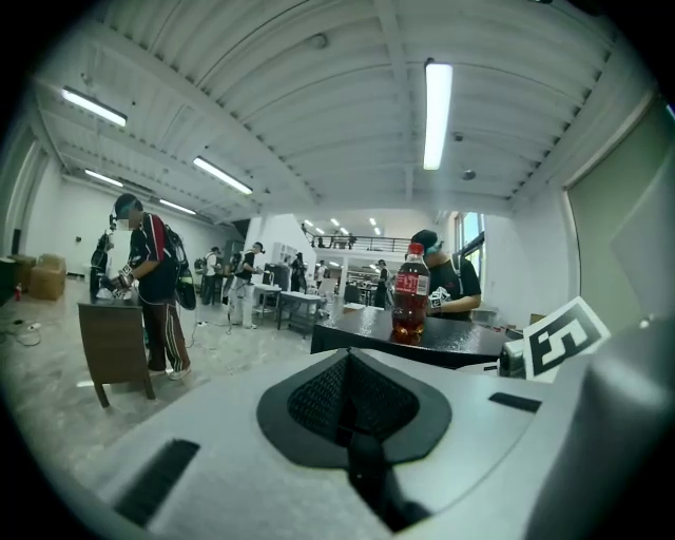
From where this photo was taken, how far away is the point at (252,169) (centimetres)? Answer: I'd say 231.1cm.
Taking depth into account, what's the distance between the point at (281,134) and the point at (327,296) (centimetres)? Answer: About 277.3cm, straight-line.
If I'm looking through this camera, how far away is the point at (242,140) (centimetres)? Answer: It's roughly 158.2cm from the lens.
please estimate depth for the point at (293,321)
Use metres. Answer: Its depth is about 3.502m.
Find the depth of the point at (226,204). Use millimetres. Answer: It's about 3637mm away.
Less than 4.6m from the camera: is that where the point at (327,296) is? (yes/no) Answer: Yes
